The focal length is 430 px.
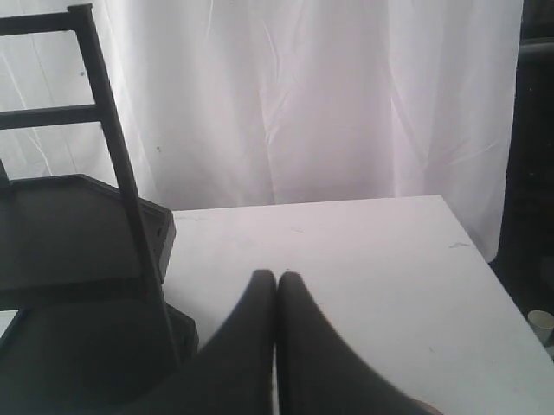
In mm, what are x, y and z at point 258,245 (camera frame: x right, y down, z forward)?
(-28, 92, 689)

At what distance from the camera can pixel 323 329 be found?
3.41 inches

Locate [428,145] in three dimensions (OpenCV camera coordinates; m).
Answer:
(0.285, -0.081, 0.799)

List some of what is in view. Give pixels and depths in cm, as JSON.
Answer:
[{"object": "white curtain", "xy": [303, 104], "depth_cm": 77.5}]

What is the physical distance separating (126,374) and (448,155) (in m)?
0.647

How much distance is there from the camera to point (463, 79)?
741 millimetres

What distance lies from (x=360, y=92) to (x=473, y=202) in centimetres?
31.6

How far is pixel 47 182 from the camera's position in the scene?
0.523 metres

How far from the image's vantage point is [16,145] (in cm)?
82.8

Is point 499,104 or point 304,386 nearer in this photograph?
point 304,386

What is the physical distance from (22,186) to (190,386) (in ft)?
1.708

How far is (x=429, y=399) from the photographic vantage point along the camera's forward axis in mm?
428

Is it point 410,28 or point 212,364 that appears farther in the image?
point 410,28

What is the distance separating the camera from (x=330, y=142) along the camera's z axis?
0.807m

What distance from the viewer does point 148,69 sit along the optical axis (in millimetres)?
755

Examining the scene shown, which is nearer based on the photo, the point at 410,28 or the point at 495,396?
the point at 495,396

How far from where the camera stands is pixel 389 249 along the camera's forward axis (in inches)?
25.42

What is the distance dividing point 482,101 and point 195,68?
506mm
